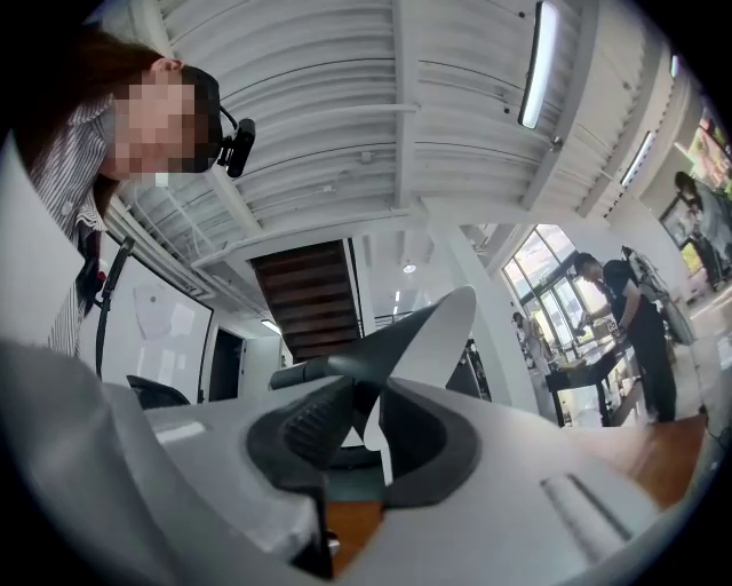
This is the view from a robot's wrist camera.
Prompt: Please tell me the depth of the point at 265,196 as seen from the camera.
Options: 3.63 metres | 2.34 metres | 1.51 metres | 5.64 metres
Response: 1.51 metres

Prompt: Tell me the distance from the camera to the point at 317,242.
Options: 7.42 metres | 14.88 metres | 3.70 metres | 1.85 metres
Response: 1.85 metres

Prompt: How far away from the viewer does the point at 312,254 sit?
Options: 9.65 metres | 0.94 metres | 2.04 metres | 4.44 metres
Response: 2.04 metres

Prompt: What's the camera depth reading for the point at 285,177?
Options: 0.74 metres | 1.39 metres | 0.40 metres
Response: 1.39 metres

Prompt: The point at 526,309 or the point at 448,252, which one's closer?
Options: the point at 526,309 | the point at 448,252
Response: the point at 448,252

